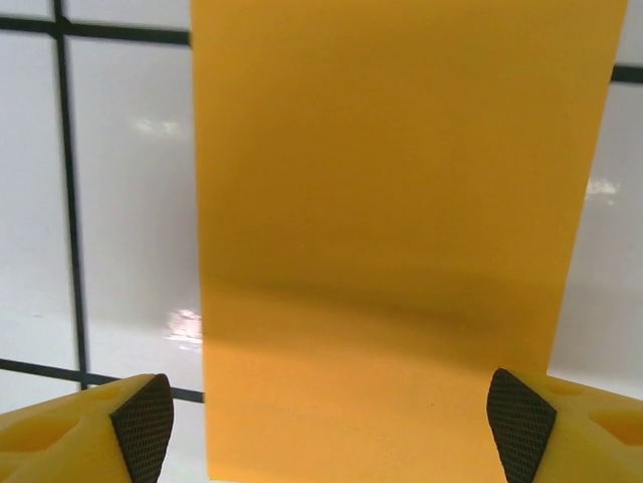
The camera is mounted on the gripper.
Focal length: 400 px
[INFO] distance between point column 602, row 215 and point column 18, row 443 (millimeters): 130
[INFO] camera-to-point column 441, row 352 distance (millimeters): 109
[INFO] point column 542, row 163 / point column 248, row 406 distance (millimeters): 104
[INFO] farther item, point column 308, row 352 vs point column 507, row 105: point column 308, row 352
